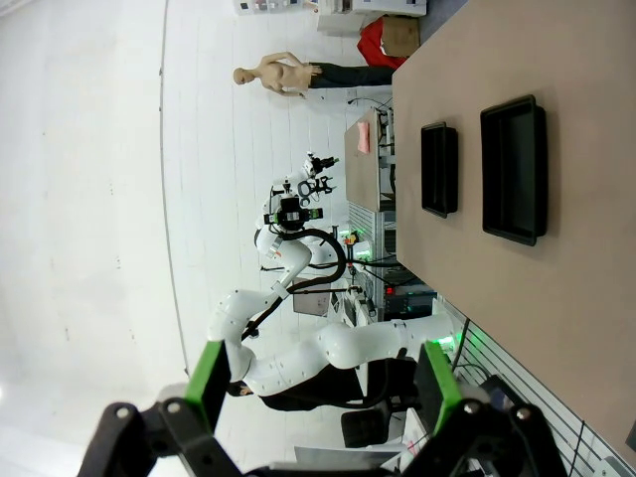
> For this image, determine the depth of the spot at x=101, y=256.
Approximately 3461 millimeters.
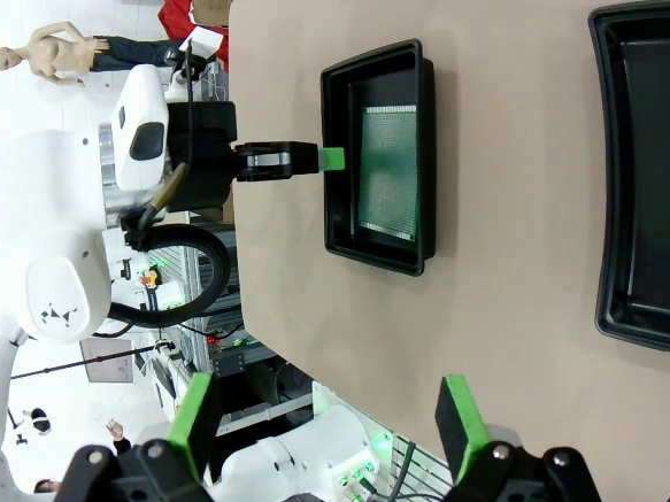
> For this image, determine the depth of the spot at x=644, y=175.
Approximately 193 millimeters.
